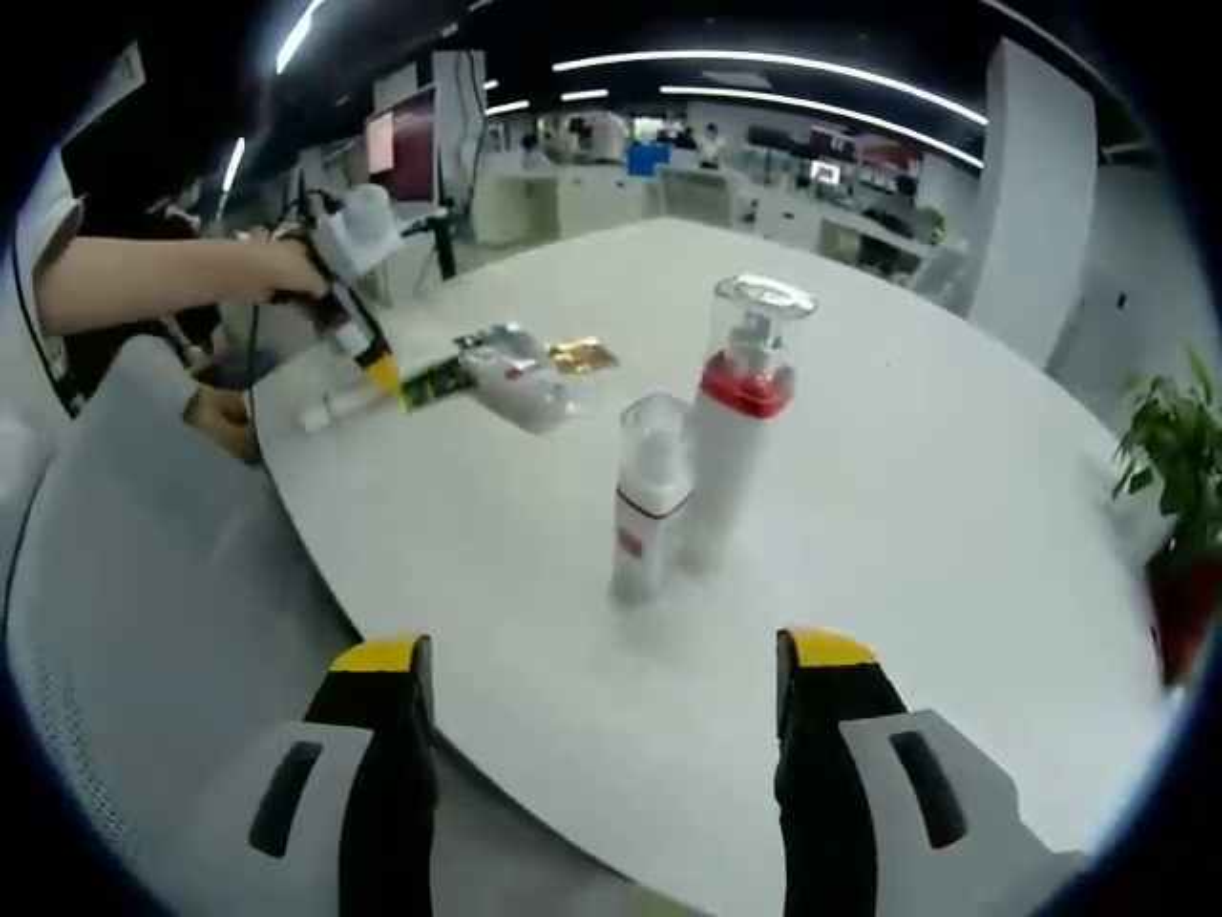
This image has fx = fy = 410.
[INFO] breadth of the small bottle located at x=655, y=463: 3 cm
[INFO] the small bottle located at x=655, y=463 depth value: 16 cm
